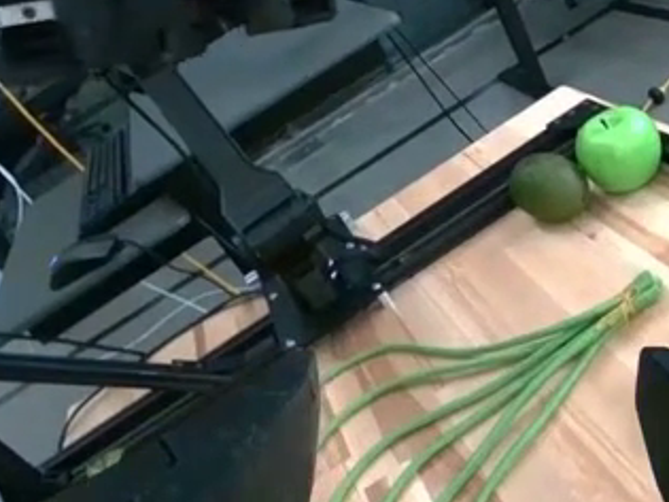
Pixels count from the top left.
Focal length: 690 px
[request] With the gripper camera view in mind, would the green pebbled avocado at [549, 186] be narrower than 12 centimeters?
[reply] yep
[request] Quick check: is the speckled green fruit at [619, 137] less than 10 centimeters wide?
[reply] yep
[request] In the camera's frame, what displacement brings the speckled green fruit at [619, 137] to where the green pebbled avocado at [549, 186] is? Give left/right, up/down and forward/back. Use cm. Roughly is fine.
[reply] 6 left; 4 down; 3 forward
